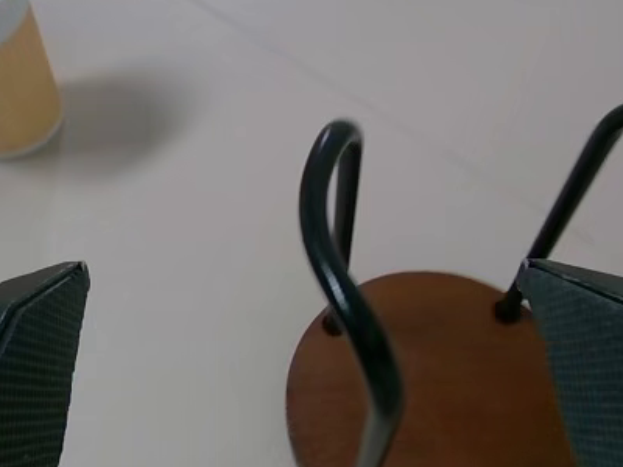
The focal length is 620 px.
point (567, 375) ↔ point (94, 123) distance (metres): 0.259
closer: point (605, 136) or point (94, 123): point (605, 136)
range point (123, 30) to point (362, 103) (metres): 0.145
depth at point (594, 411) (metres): 0.088
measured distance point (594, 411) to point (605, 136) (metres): 0.099
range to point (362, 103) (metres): 0.303
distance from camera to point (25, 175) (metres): 0.278
